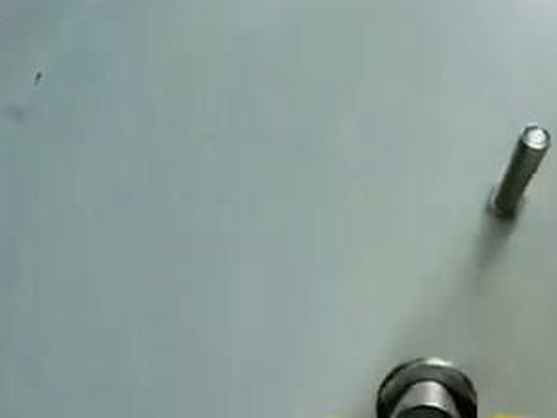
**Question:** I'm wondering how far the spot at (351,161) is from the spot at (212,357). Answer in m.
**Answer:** about 0.112 m

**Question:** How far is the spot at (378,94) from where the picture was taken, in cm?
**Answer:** about 19.3 cm

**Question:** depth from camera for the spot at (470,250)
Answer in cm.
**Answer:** about 15.2 cm

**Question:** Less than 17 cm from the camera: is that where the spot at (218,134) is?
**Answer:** no

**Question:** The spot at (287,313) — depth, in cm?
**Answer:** about 17.3 cm

